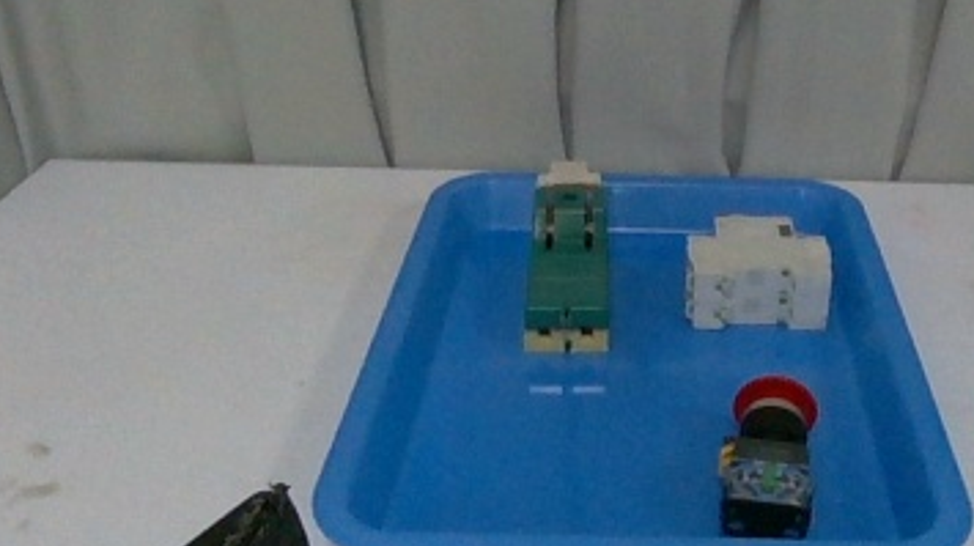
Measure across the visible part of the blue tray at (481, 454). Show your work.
Actual span ≈ 26.0 cm
Edge pixels: (366, 367), (926, 380)
Span in the image = √((926 - 366)² + (380 - 367)²) = 560 px
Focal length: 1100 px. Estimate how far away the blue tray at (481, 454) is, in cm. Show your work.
Depth = focal length · actual span / span in the image = 1100 · 26.0 / 560 = 51.1 cm
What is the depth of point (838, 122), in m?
0.72
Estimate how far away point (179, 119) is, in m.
0.75
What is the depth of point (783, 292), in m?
0.59
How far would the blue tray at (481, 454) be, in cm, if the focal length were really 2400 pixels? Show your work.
Depth = focal length · actual span / span in the image = 2400 · 26.0 / 560 = 111.4 cm
